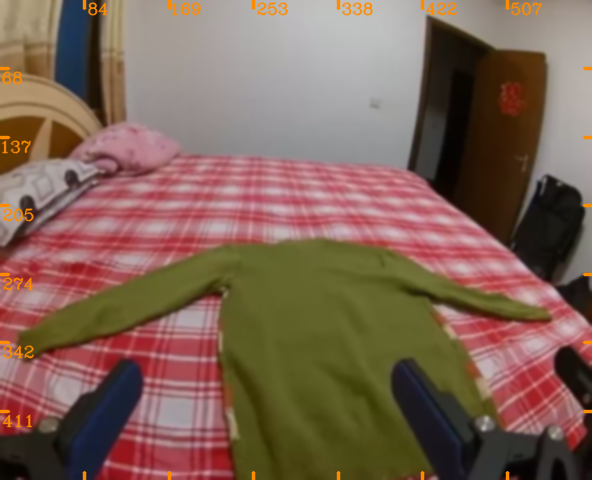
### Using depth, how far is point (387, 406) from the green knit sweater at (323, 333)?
The 3D distance between point (387, 406) and the green knit sweater at (323, 333) comes to 0.15 m.

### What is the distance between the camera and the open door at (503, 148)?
Measured from the camera, the open door at (503, 148) is 2.12 m away.

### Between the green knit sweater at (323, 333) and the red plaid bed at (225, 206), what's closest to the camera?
Comparing how far the green knit sweater at (323, 333) and the red plaid bed at (225, 206) are from the camera, the nearer is the green knit sweater.

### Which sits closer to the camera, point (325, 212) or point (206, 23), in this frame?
For point (325, 212) versus point (206, 23), closer to the camera is point (325, 212).

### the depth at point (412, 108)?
Along the camera's viewing axis, point (412, 108) is 2.32 m out.

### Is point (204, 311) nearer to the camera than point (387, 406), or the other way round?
For point (387, 406) versus point (204, 311), closer to the camera is point (387, 406).

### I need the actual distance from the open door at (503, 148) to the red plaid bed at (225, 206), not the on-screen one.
From the open door at (503, 148) to the red plaid bed at (225, 206) it is 2.57 m.

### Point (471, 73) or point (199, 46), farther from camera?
Between point (471, 73) and point (199, 46), the one lying at greater depth is point (471, 73).

